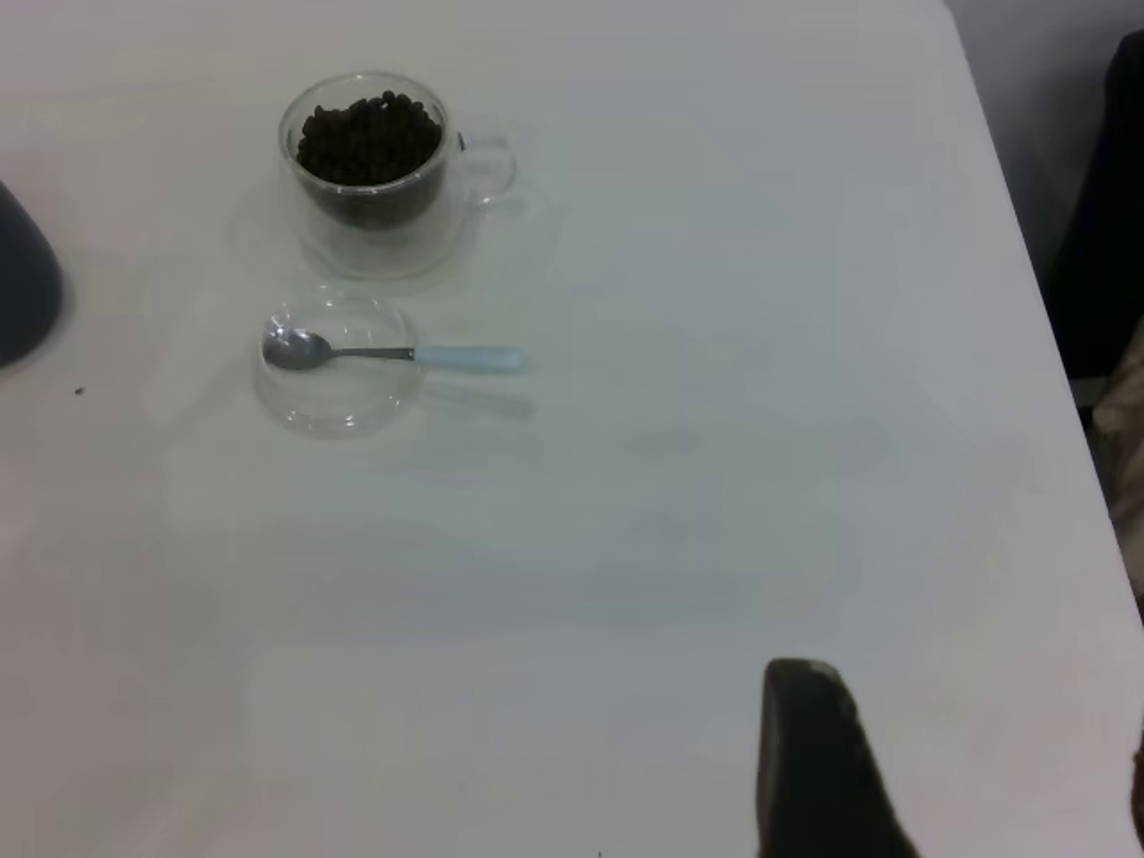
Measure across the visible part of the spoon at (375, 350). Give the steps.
True span: about 13.4 cm
Endpoints: (263, 348), (522, 353)
Apparent span = sqrt((522 - 263)^2 + (353 - 348)^2) = 259 px
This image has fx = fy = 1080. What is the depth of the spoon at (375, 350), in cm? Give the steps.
Distance from the camera = focal length * true span / apparent span = 1080 * 13.4 / 259 = 55.9 cm
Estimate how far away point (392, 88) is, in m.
0.582
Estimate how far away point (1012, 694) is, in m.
0.477
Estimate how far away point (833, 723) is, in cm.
10.8
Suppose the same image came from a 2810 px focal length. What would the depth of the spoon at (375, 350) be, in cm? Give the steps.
Distance from the camera = focal length * true span / apparent span = 2810 * 13.4 / 259 = 145.4 cm
